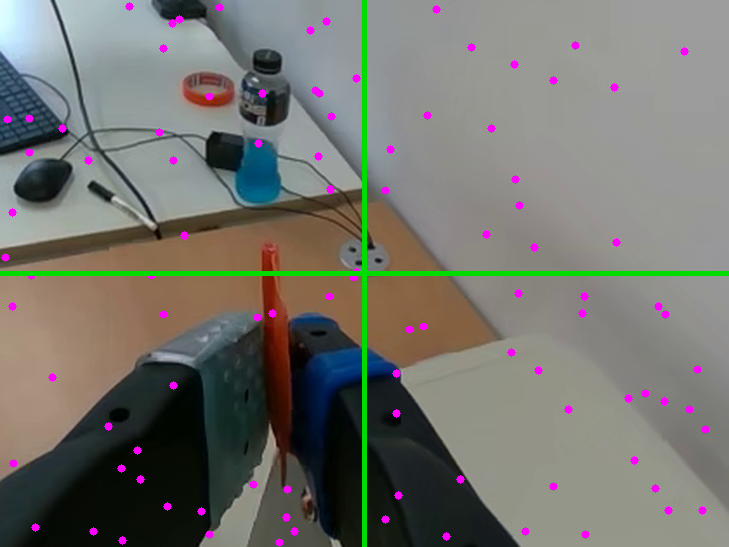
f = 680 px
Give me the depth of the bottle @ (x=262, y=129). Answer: The depth is 39.0 inches.
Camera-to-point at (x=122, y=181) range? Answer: Around 40.2 inches.
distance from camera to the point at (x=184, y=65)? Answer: Approximately 52.2 inches.
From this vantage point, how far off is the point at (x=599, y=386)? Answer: The camera is 23.1 inches from the point at (x=599, y=386).
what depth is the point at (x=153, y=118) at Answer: Approximately 45.9 inches.
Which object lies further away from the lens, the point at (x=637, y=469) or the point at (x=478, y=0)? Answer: Farther: the point at (x=478, y=0)
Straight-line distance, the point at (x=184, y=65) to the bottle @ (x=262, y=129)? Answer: Close to 17.2 inches.
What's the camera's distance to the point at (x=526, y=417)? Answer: The camera is 21.6 inches from the point at (x=526, y=417).
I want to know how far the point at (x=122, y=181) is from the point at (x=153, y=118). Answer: Best guess: 7.5 inches.
